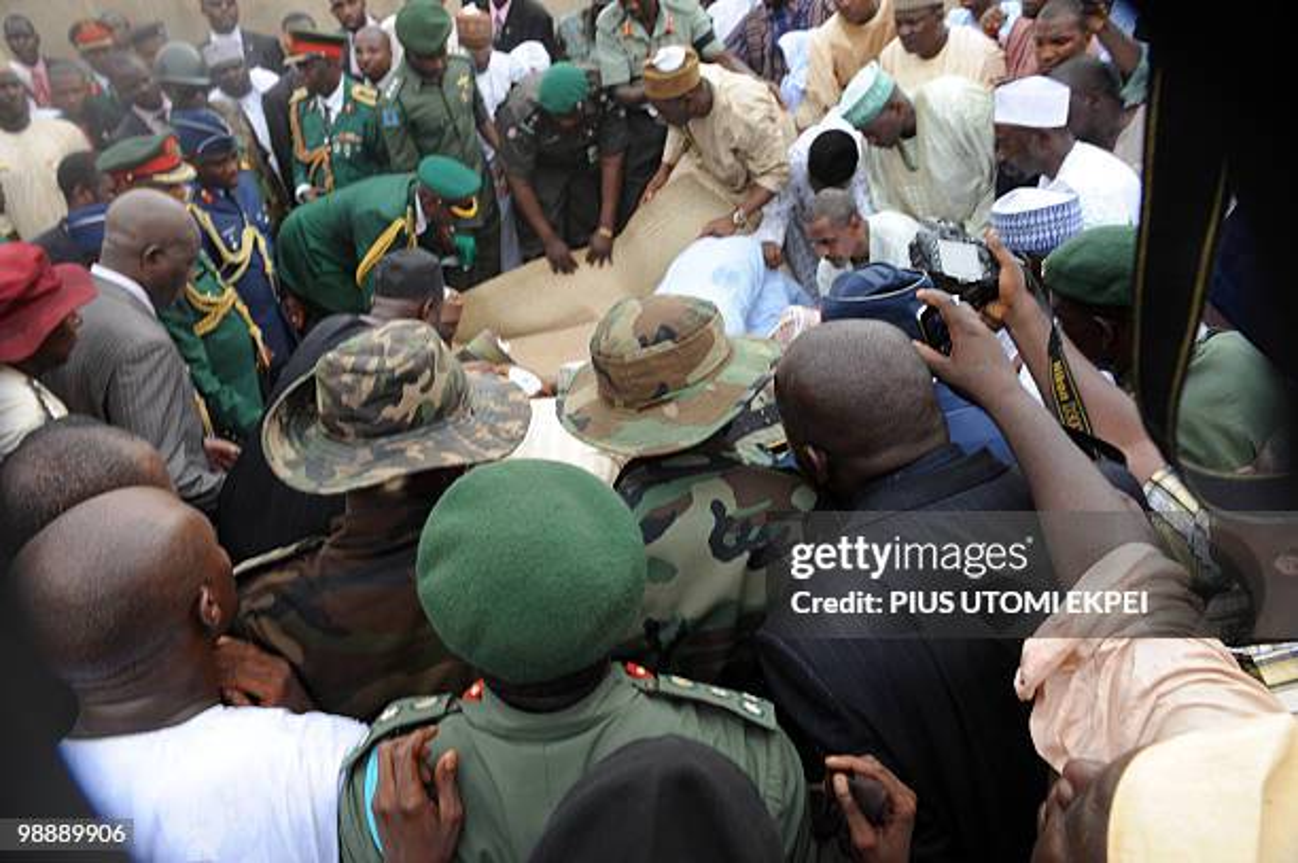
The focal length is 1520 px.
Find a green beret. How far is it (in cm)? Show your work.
Location: (531, 569)
Opposite edges: (421, 548), (643, 592)
Apparent span = √((643 − 421)² + (592 − 548)²) = 226 px
Physical span ≈ 24.0 cm
Distance = focal length × physical span ÷ apparent span = 1520 × 24.0 ÷ 226 = 161.4 cm
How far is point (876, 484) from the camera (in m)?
1.98
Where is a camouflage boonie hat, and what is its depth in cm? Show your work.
Location: (389, 414)
Opposite edges: (261, 433), (522, 393)
Apparent span = √((522 − 261)² + (433 − 393)²) = 264 px
Physical span ≈ 37.0 cm
Distance = focal length × physical span ÷ apparent span = 1520 × 37.0 ÷ 264 = 213.0 cm
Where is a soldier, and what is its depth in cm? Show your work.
Location: (380, 520)
Opposite edges: (325, 707), (418, 321)
Apparent span = √((418 − 325)² + (707 − 321)²) = 397 px
Physical span ≈ 54.0 cm
Distance = focal length × physical span ÷ apparent span = 1520 × 54.0 ÷ 397 = 206.8 cm
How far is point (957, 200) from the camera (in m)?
3.83
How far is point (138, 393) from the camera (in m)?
2.76
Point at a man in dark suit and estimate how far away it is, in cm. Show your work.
Location: (143, 346)
Opposite edges: (126, 194), (185, 499)
Apparent span = √((185 − 126)² + (499 − 194)²) = 311 px
Physical span ≈ 57.2 cm
Distance = focal length × physical span ÷ apparent span = 1520 × 57.2 ÷ 311 = 279.6 cm
